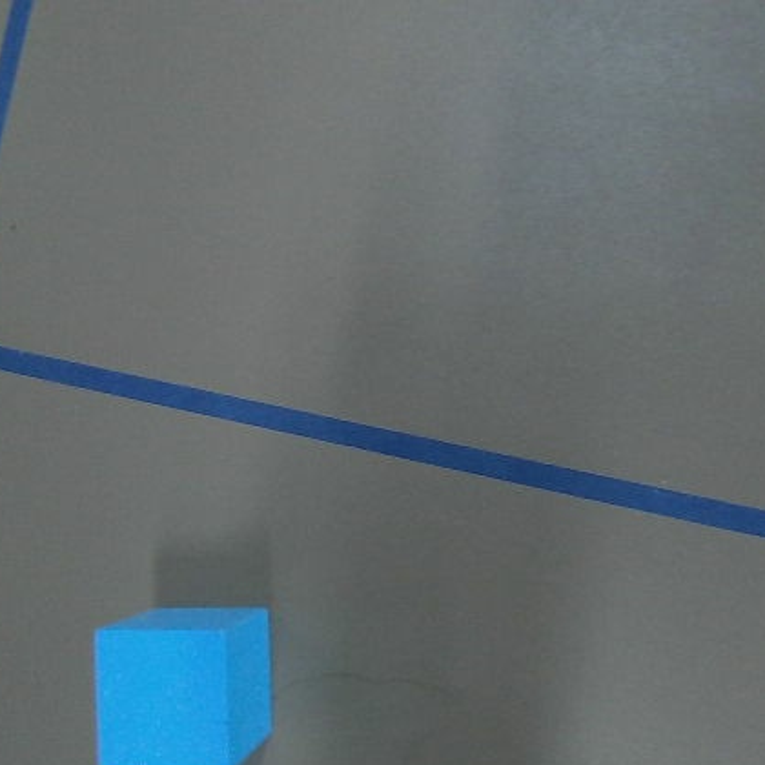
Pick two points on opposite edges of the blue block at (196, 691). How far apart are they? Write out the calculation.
Physical span ≈ 6.5 cm
Endpoints: (97, 691), (270, 691)
Apparent span = 270 - 97 = 173 px
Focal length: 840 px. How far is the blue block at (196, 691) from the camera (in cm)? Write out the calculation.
Distance = focal length × physical span / apparent span = 840 × 6.5 / 173 = 31.6 cm
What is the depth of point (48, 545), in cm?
35.3
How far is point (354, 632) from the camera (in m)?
0.333
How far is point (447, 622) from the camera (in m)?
0.328
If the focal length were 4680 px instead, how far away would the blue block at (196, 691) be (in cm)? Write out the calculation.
Distance = focal length × physical span / apparent span = 4680 × 6.5 / 173 = 175.8 cm
